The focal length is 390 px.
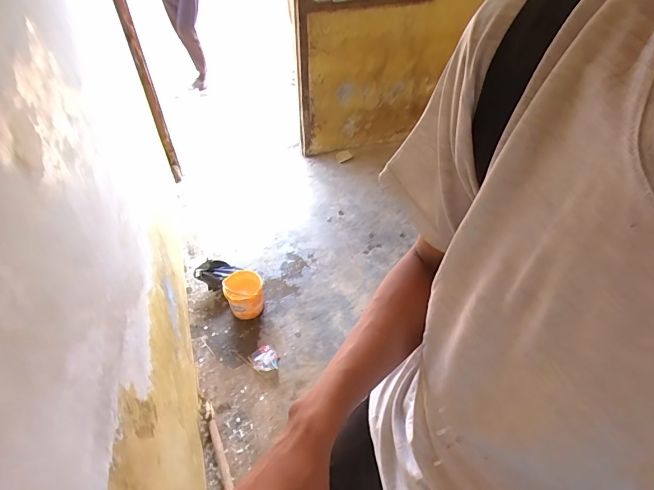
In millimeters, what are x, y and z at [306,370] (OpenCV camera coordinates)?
(-79, 472, 1488)

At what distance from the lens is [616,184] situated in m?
0.18

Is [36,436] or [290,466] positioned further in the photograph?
[36,436]

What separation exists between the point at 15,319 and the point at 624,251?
569 mm

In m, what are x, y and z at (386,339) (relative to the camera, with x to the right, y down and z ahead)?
(0.059, 0.094, 0.392)

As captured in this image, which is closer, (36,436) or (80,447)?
(36,436)

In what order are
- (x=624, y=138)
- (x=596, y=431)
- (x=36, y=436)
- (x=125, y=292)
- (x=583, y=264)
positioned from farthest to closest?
1. (x=125, y=292)
2. (x=36, y=436)
3. (x=596, y=431)
4. (x=583, y=264)
5. (x=624, y=138)

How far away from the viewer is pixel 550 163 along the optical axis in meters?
0.22

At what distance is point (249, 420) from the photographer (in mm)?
1368

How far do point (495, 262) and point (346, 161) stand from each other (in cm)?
226.1

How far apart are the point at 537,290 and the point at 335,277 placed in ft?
5.11

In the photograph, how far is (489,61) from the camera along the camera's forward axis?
243 mm

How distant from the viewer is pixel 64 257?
2.049 feet

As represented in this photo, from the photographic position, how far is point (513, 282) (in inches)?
10.12

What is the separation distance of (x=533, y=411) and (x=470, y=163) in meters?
0.18

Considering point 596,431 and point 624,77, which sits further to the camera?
point 596,431

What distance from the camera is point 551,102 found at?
0.702 feet

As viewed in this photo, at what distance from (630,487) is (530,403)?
65mm

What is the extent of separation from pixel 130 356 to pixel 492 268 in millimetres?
777

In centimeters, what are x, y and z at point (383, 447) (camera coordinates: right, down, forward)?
(7.1, 25.5, 49.6)

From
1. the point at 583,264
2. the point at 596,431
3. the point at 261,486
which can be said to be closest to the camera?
the point at 583,264

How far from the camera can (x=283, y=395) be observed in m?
1.43

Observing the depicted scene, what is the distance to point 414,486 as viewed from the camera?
1.344 feet
